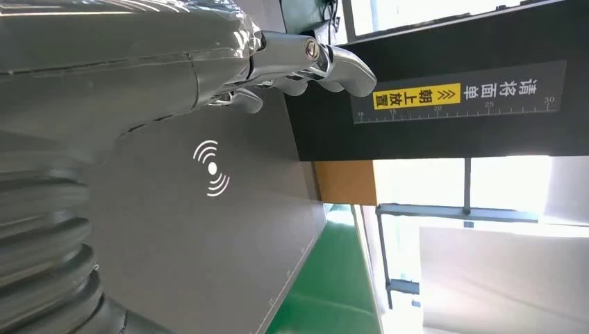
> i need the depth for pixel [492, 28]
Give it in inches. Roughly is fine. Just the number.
10
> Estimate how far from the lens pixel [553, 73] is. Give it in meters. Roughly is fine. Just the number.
0.26
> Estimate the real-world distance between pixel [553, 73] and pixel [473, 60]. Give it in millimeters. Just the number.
63
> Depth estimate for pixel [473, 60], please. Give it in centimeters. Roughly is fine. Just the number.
28
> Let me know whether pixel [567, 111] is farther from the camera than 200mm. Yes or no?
Yes.
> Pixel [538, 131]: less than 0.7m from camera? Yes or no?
Yes.
